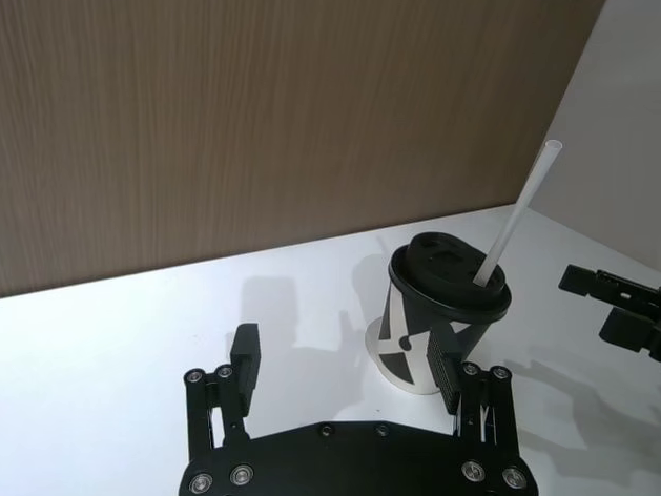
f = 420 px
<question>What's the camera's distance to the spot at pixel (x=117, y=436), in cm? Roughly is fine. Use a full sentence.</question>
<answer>The estimated depth of the spot at pixel (x=117, y=436) from the camera is 25 centimeters.</answer>
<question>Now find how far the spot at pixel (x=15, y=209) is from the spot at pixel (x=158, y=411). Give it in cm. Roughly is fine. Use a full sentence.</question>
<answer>The spot at pixel (x=158, y=411) and the spot at pixel (x=15, y=209) are 19 centimeters apart.</answer>
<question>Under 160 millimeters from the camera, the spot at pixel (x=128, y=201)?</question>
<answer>no</answer>
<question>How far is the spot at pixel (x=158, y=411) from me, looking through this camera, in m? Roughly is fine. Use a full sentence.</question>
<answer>The range from the camera to the spot at pixel (x=158, y=411) is 0.27 meters.</answer>
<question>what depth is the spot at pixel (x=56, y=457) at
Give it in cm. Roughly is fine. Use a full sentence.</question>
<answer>Along the camera's viewing axis, the spot at pixel (x=56, y=457) is 23 centimeters out.</answer>
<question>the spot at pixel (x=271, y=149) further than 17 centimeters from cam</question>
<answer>yes</answer>
